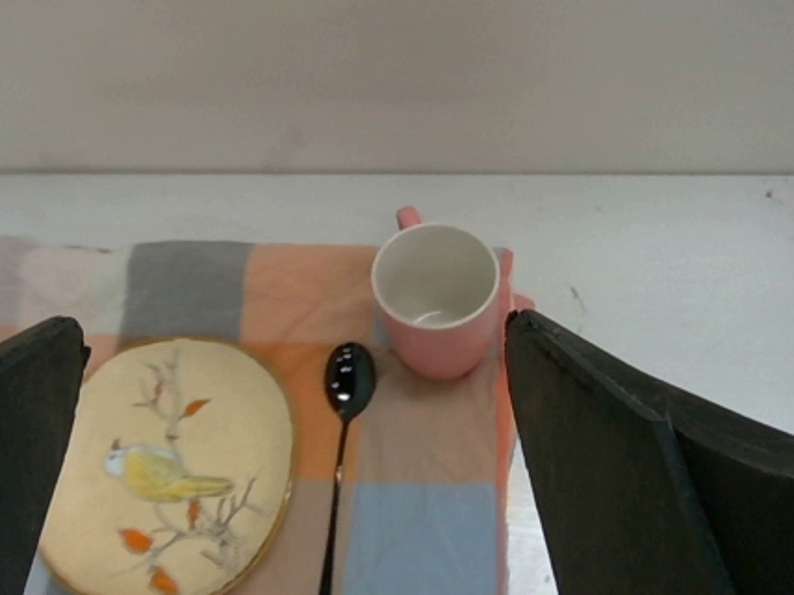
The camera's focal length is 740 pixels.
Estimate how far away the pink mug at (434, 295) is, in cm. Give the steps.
Physical size ≈ 10.1 cm
Edge pixels: (406, 363), (462, 230)
Apparent size = √((462 - 406)² + (363 - 230)²) = 144 px
Depth = focal length · physical size / apparent size = 740 · 10.1 / 144 = 51.9 cm
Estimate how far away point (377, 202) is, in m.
0.657
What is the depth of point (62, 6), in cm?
56.8
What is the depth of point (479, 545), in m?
0.451
